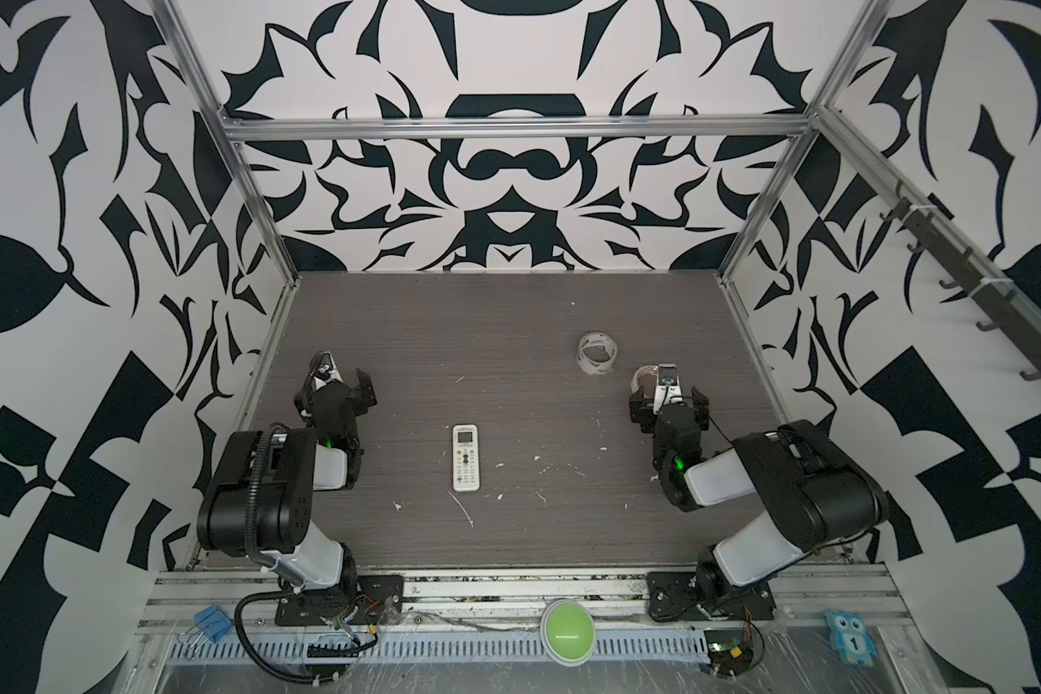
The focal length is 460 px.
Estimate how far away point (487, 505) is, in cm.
85.8
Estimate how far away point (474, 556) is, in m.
0.807
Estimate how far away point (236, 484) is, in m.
0.477
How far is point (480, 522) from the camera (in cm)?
84.0
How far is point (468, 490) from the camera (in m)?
0.860
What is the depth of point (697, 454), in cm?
73.8
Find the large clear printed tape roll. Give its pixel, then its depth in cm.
(590, 367), 100.8 cm
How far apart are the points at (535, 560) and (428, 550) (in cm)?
18.9
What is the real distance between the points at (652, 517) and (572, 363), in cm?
35.3
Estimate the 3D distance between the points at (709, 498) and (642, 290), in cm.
69.6
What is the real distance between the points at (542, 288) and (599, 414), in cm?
40.9
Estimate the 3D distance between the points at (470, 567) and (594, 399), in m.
0.424
